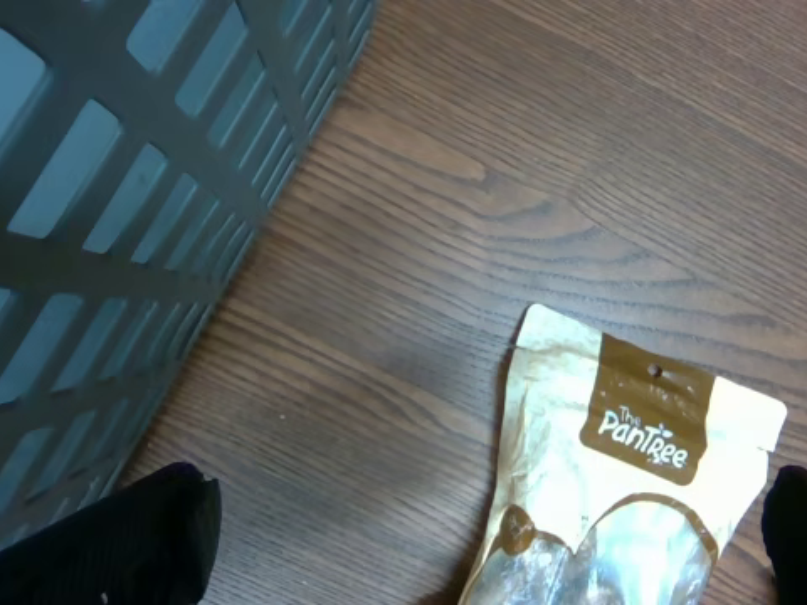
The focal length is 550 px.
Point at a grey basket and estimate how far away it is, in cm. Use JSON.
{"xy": [128, 110], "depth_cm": 11.2}
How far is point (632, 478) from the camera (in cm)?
27.5
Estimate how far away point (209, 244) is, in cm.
20.3
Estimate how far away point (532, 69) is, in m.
0.306
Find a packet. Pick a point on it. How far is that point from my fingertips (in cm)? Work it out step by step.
Where the fingertips would meet: pixel (468, 497), depth ≈ 9.5 cm
Packet: pixel (641, 437), depth ≈ 27.7 cm
Ahead = object depth - fingertip depth = 27.7 - 9.5 = 18.2 cm
Right of the fingertips ≈ 8.6 cm
Down from the fingertips ≈ 3.4 cm
Distance = √(ahead² + right² + down²) = √(18.2² + 8.6² + 3.4²) = 20.4 cm
